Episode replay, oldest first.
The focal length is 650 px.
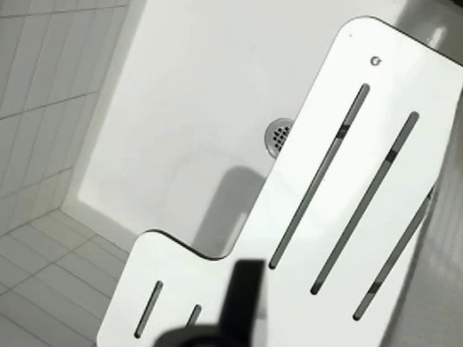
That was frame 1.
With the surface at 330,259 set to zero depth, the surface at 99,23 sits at 0.4m.
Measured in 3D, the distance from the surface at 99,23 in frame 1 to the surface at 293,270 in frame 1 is 0.8m.
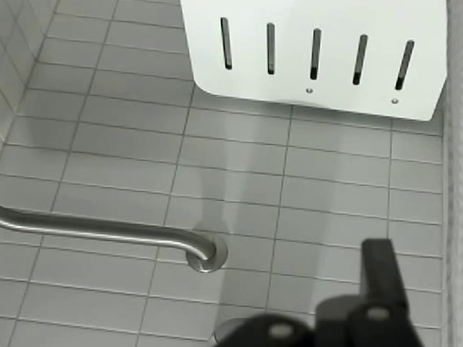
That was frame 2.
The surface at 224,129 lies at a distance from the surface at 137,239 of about 0.3m.
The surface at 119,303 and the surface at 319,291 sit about 0.4m from each other.
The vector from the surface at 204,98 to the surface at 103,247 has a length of 0.4m.
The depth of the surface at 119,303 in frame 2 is 1.3m.
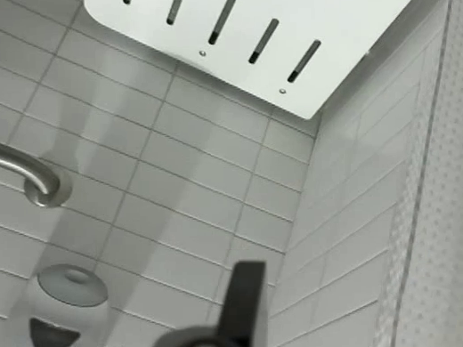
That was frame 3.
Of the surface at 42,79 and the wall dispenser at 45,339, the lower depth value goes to the wall dispenser at 45,339.
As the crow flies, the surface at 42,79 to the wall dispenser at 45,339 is 0.6m.
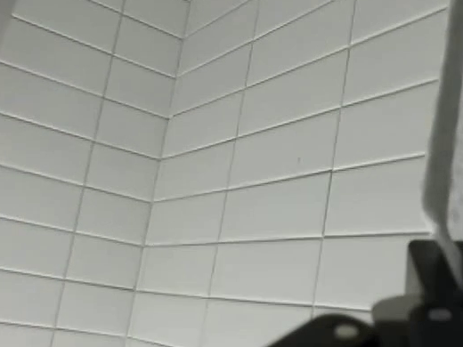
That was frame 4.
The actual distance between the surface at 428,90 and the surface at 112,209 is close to 0.6m.
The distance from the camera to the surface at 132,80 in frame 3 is 1.4m.
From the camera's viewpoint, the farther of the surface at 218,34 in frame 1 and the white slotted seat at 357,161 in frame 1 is the surface at 218,34 in frame 1.
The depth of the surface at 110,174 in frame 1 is 1.9m.
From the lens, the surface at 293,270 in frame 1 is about 1.2m away.
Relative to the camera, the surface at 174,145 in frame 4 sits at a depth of 1.1m.
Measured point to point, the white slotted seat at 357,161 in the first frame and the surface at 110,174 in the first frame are 0.9m apart.
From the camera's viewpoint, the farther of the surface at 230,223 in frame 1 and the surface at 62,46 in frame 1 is the surface at 230,223 in frame 1.
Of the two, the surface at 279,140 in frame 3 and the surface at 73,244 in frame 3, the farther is the surface at 279,140 in frame 3.
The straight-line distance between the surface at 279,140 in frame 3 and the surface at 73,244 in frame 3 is 0.5m.
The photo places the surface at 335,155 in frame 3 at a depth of 1.3m.
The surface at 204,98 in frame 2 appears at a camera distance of 1.5m.
